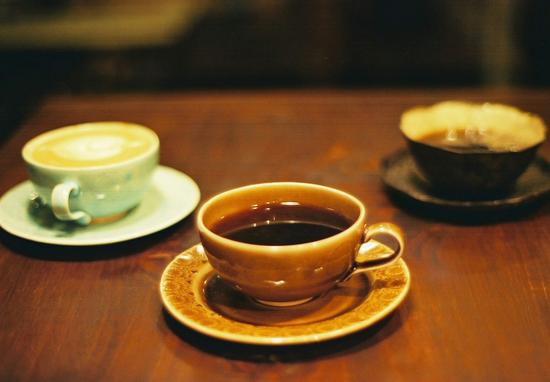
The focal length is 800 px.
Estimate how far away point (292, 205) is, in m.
0.507
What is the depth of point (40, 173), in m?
0.565
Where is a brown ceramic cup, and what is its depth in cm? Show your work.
Pixel: (292, 260)
Edges: (202, 243), (403, 246)
Span in the image = √((403 − 202)² + (246 − 243)²) = 201 px
True span ≈ 11.5 cm
Depth = focal length × true span ÷ span in the image = 800 × 11.5 ÷ 201 = 45.8 cm
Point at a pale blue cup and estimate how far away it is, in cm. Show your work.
Pixel: (93, 169)
Edges: (29, 177), (158, 161)
Span in the image = √((158 − 29)² + (177 − 161)²) = 130 px
True span ≈ 9.4 cm
Depth = focal length × true span ÷ span in the image = 800 × 9.4 ÷ 130 = 57.8 cm
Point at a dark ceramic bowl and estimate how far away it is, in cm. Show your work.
Pixel: (472, 145)
Edges: (408, 143), (538, 146)
Span in the image = √((538 − 408)² + (146 − 143)²) = 130 px
True span ≈ 10.2 cm
Depth = focal length × true span ÷ span in the image = 800 × 10.2 ÷ 130 = 62.8 cm
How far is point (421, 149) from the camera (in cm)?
58.9
